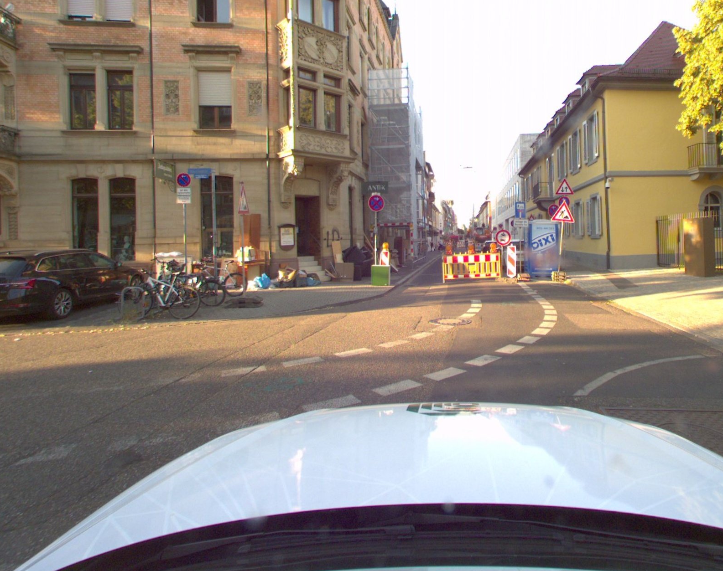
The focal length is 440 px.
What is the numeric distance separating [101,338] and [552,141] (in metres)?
26.1

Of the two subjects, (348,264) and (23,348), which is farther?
(348,264)

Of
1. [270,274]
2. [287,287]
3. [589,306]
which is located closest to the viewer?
[589,306]

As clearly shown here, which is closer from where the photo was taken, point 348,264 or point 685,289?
point 685,289

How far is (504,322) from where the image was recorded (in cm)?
782

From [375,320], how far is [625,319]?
15.7 ft

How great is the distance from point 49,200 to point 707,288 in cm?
2090

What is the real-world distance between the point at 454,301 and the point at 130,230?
43.6 ft

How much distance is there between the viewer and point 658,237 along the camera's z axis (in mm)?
16803

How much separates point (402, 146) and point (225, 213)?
9039mm

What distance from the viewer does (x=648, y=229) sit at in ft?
55.2

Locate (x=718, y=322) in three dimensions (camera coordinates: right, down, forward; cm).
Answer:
(628, 69, 697)

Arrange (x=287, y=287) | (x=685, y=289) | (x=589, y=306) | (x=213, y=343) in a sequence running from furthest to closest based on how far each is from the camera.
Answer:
(x=287, y=287)
(x=685, y=289)
(x=589, y=306)
(x=213, y=343)

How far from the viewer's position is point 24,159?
1657 cm

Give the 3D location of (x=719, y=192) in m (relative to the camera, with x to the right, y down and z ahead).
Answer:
(15.55, -3.90, 16.65)

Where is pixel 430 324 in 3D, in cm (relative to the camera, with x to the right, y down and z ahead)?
(127, 69, 793)

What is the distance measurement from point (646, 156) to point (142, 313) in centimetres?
1856

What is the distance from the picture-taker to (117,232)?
1811cm

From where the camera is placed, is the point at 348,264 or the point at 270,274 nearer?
the point at 270,274

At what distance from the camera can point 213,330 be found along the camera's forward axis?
8.72 m

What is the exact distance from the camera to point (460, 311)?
30.5 ft

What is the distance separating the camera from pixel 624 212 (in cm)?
1682

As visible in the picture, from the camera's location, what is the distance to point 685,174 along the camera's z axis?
16.4m
